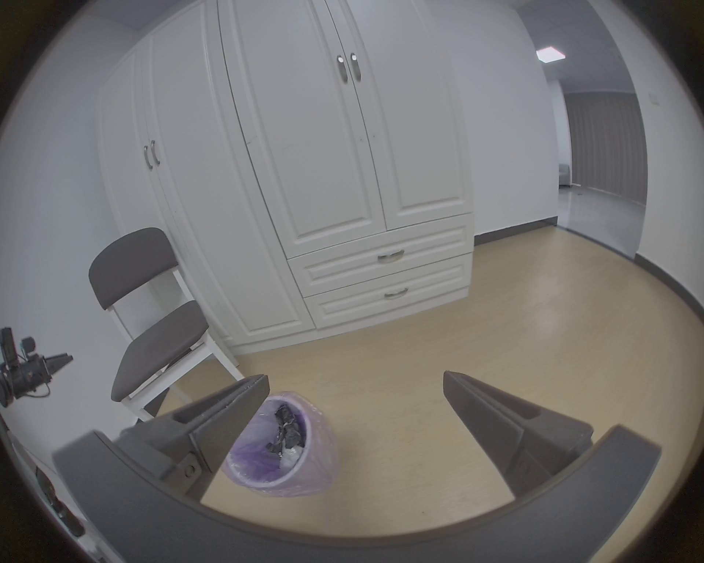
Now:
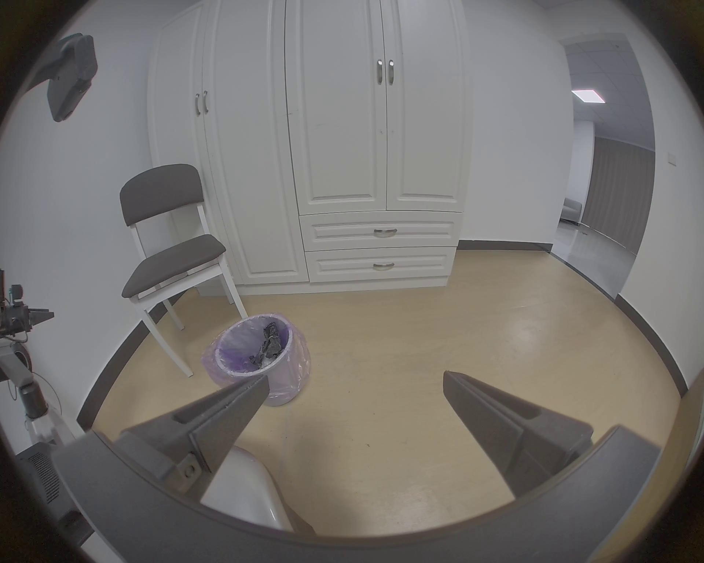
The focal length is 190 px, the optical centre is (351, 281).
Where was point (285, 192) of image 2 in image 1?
[265, 236]
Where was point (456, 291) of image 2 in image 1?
[480, 300]
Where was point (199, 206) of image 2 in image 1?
[175, 271]
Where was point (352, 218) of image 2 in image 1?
[349, 249]
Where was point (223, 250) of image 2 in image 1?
[207, 324]
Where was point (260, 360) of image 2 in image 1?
[280, 449]
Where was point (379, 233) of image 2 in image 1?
[384, 259]
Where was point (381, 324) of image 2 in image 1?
[409, 363]
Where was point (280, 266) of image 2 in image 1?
[279, 318]
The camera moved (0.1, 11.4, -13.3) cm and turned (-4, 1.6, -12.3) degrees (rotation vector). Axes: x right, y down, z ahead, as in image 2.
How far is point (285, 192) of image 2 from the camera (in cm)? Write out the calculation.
Match in image 1: (265, 236)
Lens distortion: too large to triangulate
Depth ≈ 77.0 cm
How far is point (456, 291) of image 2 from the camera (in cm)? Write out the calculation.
Match in image 1: (480, 300)
Lens distortion: too large to triangulate
Depth ≈ 102.8 cm
